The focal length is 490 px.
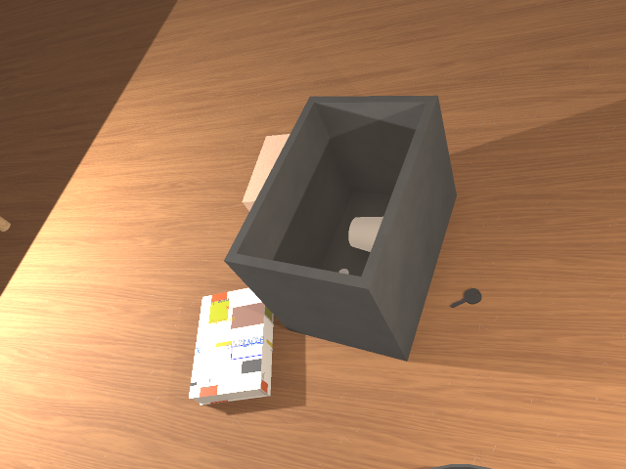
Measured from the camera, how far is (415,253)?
0.66 metres

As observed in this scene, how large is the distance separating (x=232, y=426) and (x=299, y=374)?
0.13 m

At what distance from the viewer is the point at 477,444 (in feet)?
2.00

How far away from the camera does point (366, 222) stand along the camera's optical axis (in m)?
0.78

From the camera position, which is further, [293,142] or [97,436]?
[97,436]

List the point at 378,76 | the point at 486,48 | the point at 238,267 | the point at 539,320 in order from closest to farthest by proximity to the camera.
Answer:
the point at 238,267
the point at 539,320
the point at 486,48
the point at 378,76

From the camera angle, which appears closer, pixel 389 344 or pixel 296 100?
pixel 389 344

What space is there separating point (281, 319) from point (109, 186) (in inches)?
26.54

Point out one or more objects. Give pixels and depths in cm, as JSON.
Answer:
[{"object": "book", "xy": [232, 349], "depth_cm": 76.7}, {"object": "key", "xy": [469, 297], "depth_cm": 71.5}]

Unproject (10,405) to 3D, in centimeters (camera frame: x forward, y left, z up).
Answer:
(90.6, 55.9, -31.7)

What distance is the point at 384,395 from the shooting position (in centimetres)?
68.1

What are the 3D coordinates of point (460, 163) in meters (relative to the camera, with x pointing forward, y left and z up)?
(0.864, -0.260, 0.125)

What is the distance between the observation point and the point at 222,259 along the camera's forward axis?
3.051ft

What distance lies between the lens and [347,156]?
0.83 metres

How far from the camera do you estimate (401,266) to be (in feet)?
2.03

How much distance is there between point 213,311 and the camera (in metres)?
0.82

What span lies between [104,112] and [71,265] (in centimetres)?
54.1

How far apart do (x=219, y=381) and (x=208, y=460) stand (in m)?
0.11
